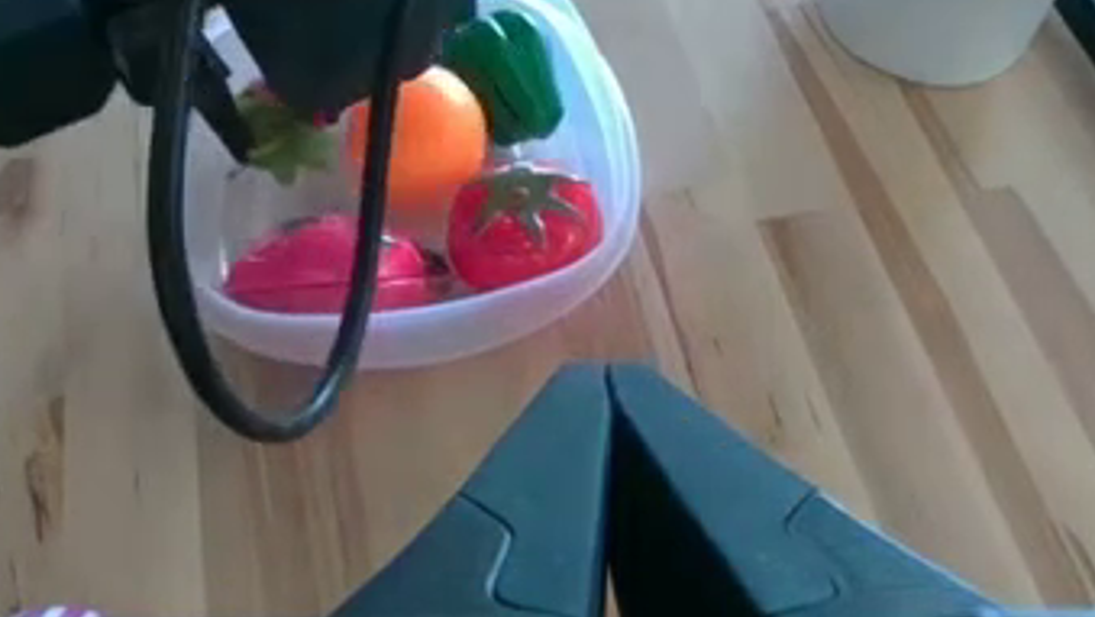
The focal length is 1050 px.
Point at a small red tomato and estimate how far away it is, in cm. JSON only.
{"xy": [528, 211], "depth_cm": 37.5}
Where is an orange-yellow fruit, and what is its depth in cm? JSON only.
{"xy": [440, 124], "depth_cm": 37.4}
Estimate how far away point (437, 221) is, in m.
0.381
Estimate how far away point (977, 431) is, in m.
0.383
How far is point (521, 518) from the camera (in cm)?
7.1
